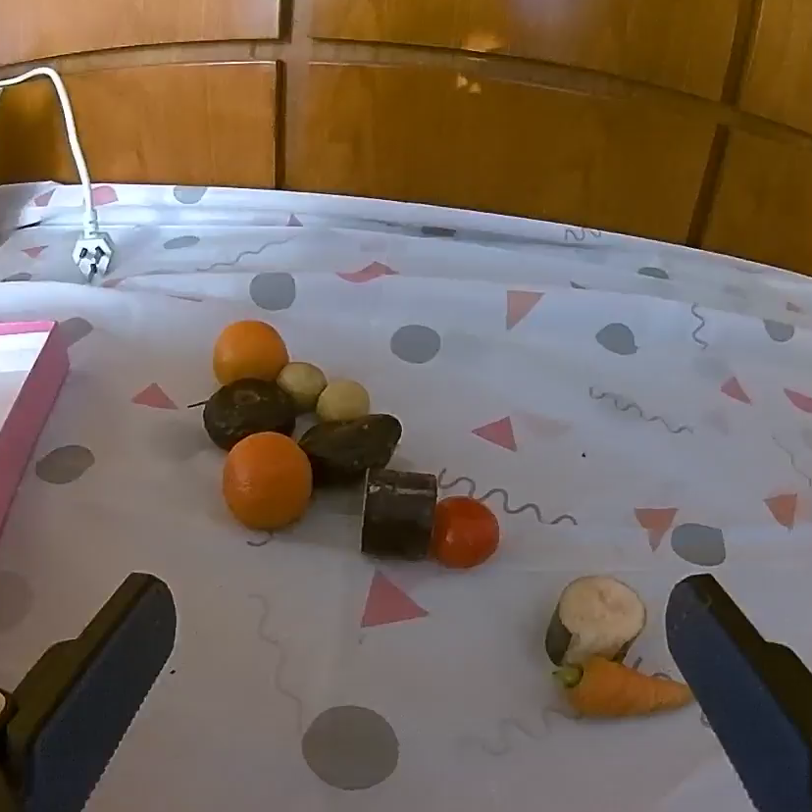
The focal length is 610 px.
[request] Measure the width of the small red tomato seen at (465, 533) from the image. Measure in m.
[reply] 0.026 m
[request] depth of the small carrot seen at (625, 692)
Measure in m.
[reply] 0.179 m
